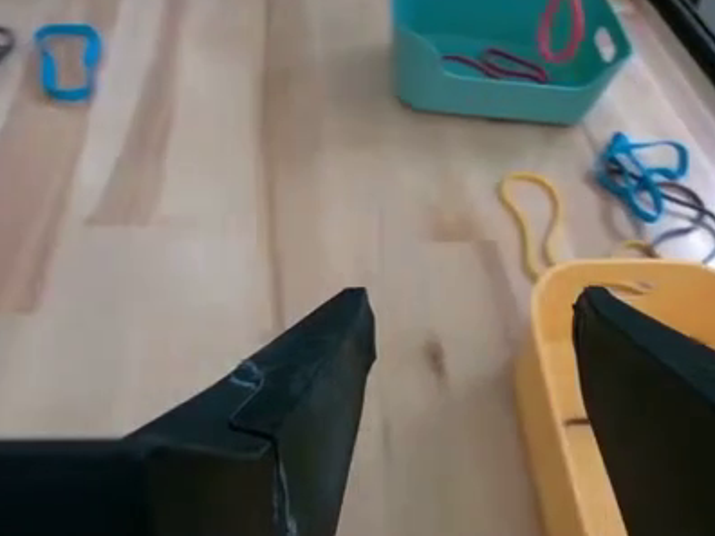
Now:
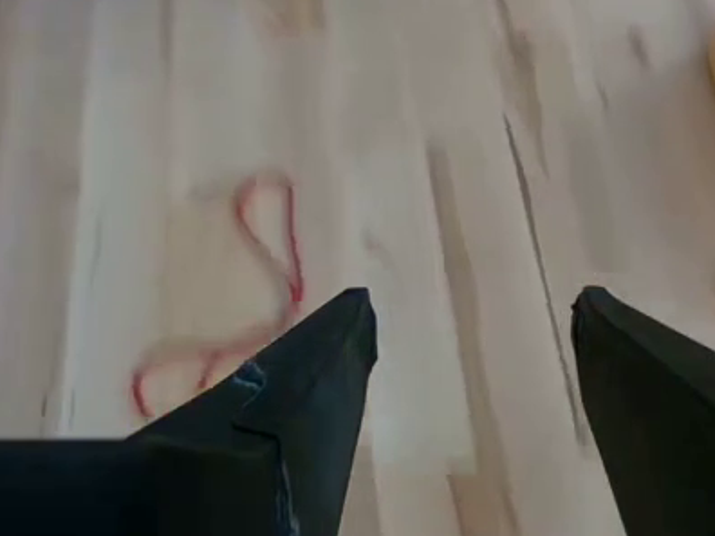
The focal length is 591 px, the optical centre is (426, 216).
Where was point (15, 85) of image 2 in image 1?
out of view
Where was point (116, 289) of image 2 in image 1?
out of view
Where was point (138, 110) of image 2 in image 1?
out of view
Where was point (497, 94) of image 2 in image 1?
hidden
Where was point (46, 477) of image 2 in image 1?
on the gripper
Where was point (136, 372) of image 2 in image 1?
out of view
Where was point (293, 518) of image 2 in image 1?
on the gripper
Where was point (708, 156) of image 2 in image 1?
[508, 519]
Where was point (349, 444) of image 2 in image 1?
on the gripper
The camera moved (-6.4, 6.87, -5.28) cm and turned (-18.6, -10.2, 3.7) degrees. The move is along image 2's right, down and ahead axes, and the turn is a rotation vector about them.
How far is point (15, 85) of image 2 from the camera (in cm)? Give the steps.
Same point in image 1: out of view, so can't triangulate
Depth ~ 32.0 cm
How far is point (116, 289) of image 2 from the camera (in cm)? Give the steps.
Same point in image 1: out of view, so can't triangulate
Depth ~ 27.6 cm
